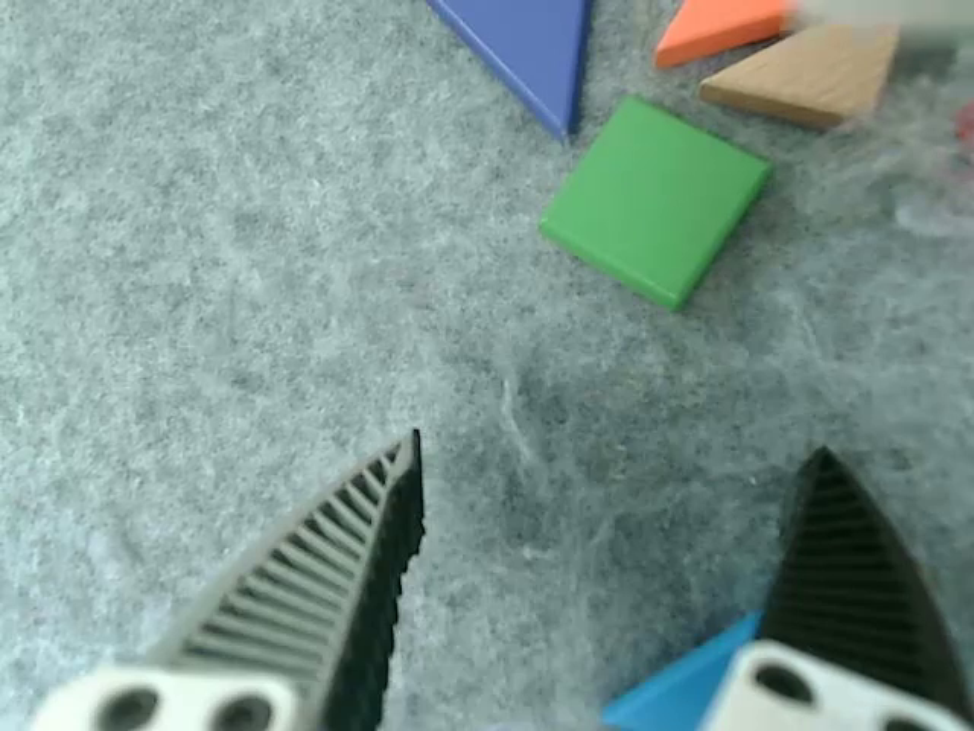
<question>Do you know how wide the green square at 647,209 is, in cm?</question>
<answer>About 3 centimetres.</answer>
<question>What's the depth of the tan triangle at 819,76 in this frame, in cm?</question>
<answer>Looks like 14 centimetres.</answer>
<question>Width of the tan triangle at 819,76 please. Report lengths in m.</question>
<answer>My estimate is 0.02 metres.</answer>
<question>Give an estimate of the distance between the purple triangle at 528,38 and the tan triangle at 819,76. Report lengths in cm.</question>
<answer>Straight line: 6 centimetres.</answer>
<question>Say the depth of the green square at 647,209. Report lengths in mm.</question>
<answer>Around 143 millimetres.</answer>
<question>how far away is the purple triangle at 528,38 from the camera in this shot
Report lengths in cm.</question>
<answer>Depth: 16 centimetres.</answer>
